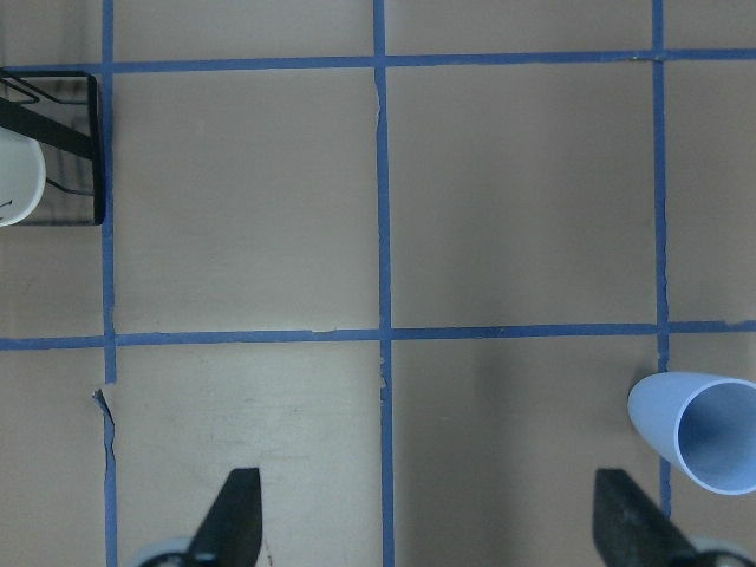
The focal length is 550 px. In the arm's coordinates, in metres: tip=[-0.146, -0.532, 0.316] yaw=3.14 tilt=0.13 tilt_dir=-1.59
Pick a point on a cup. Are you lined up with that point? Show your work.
Cup: pixel (697, 418)
Going straight down, the gripper lands at: (395, 360)
Gap right in the picture ≈ 0.257 m
Gap up in the picture ≈ -0.052 m
Picture right, in the arm's axes = (cos(yaw), sin(yaw)) = (cos(3.14), sin(3.14)) = (-1.000, 0.002)
Picture up, in the arm's axes = (-sin(yaw), cos(yaw)) = (-0.002, -1.000)
Move = gap right · picture right + gap up · picture up = 0.257 · (-1.000, 0.002) + (-0.052) · (-0.002, -1.000) = (-0.257, 0.053) m
Target = tip + move = (-0.146, -0.532) + (-0.257, 0.053) = (-0.403, -0.479) m
Length of the move = √((-0.257)² + 0.053²) = 0.262 m
Lined up (within 0.02 m)? 0.262 ≥ 0.02, so no
